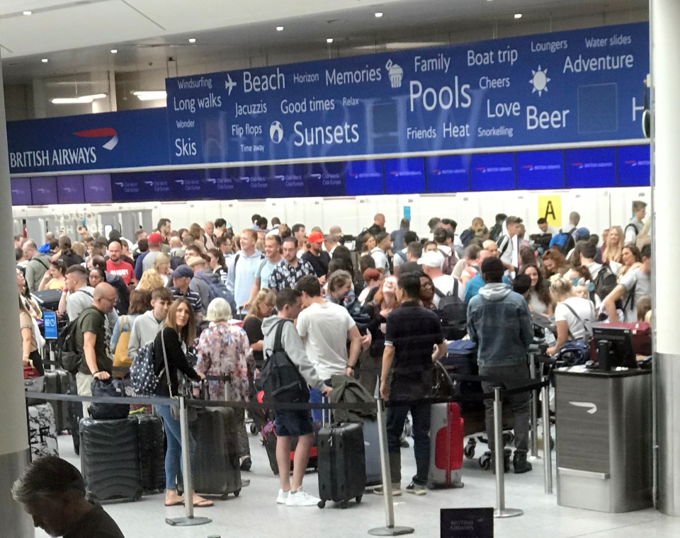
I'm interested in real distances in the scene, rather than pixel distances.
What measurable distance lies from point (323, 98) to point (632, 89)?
5.35 meters

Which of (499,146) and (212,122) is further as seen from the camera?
(212,122)

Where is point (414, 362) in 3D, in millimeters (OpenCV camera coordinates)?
(569, 716, 7902)

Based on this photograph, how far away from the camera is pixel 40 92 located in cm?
2162

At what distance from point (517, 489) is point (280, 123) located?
1071 centimetres

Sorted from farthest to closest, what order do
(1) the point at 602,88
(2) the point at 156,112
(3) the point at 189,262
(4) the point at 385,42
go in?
(2) the point at 156,112 → (4) the point at 385,42 → (1) the point at 602,88 → (3) the point at 189,262

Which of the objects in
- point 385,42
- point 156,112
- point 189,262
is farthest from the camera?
point 156,112

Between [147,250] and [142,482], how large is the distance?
764cm

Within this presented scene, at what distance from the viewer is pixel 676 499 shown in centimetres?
695

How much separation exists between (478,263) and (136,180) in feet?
34.4

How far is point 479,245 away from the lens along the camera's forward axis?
38.7 ft

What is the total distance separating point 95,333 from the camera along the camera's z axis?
27.9 feet

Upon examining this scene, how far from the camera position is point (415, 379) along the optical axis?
793cm

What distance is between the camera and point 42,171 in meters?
21.9

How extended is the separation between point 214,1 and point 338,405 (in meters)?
9.03

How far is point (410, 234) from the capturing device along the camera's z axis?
13547 mm

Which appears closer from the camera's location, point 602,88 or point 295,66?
point 602,88

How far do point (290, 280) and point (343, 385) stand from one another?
2971mm

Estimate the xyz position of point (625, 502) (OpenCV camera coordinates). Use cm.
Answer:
(197, 162, 711)

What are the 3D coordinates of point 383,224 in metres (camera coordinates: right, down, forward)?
(0.69, -0.70, 16.22)

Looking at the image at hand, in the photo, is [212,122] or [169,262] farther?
[212,122]

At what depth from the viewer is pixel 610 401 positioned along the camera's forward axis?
23.0ft

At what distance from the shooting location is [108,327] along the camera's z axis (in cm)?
885
